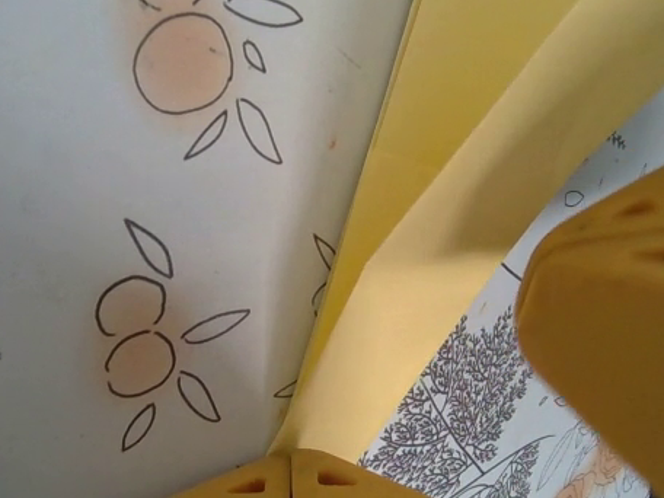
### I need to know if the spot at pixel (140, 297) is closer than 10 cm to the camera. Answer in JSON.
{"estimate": true}

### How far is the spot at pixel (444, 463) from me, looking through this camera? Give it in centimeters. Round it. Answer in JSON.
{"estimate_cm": 13}

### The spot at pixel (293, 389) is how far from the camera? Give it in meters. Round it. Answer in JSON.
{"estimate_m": 0.09}

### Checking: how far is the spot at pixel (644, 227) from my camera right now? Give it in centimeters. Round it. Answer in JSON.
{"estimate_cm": 7}

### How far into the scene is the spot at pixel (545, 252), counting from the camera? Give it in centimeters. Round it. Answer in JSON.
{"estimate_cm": 8}

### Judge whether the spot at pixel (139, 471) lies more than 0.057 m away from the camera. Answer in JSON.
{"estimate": true}

